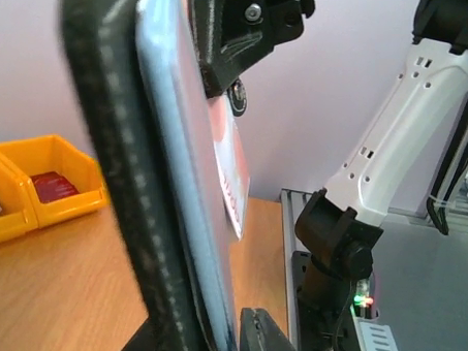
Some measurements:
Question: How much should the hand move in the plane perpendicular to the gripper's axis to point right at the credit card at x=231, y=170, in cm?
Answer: Adjust 0.8 centimeters to the right and 1.0 centimeters up.

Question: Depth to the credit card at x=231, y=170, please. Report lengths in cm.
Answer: It's about 15.6 centimeters away.

